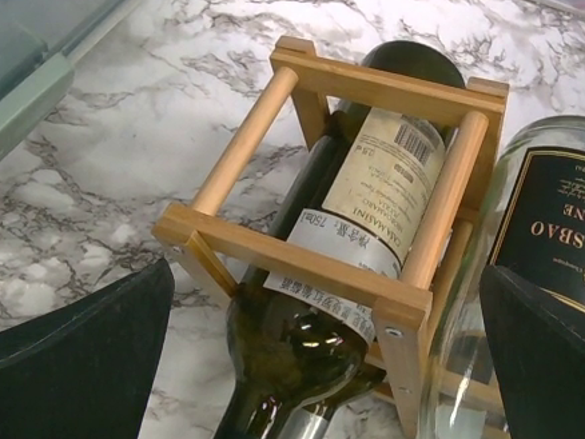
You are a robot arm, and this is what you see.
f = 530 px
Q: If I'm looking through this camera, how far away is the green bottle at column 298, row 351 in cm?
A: 24.3 centimetres
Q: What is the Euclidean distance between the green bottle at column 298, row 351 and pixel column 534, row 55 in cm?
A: 60.4 centimetres
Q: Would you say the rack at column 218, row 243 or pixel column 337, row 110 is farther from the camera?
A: pixel column 337, row 110
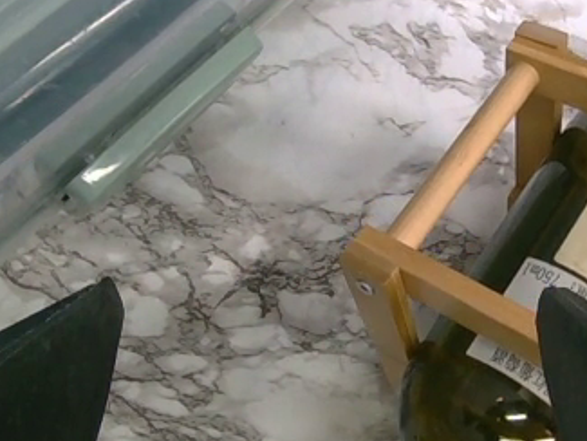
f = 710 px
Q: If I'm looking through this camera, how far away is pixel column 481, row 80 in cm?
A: 46.4 centimetres
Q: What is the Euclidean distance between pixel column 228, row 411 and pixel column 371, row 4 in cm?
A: 25.7 centimetres
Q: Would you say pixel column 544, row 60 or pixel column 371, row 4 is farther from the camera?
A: pixel column 371, row 4
